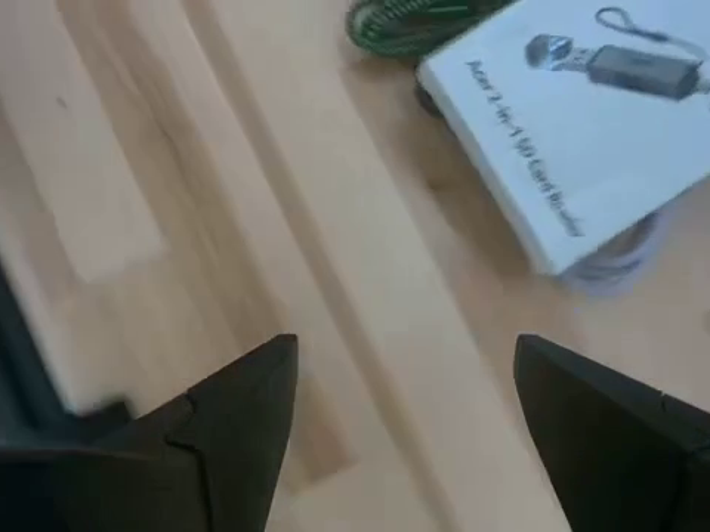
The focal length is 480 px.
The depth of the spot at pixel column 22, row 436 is 16.6 cm.
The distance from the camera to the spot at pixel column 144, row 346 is 17.5 cm.
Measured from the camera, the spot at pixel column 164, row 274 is 17.8 cm away.
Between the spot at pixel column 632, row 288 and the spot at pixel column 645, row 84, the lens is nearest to the spot at pixel column 645, row 84.
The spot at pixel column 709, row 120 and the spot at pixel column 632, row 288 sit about 6.6 cm from each other.
